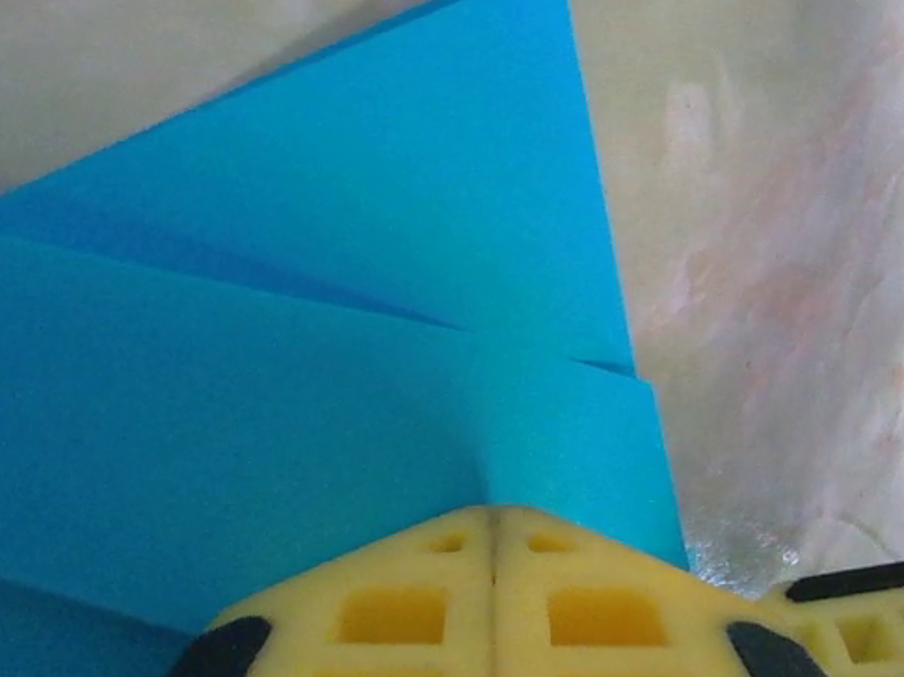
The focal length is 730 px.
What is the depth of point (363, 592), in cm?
7.1
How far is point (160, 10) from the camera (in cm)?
5.6
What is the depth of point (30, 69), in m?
0.05
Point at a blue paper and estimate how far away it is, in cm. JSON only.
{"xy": [144, 443], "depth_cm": 6.0}
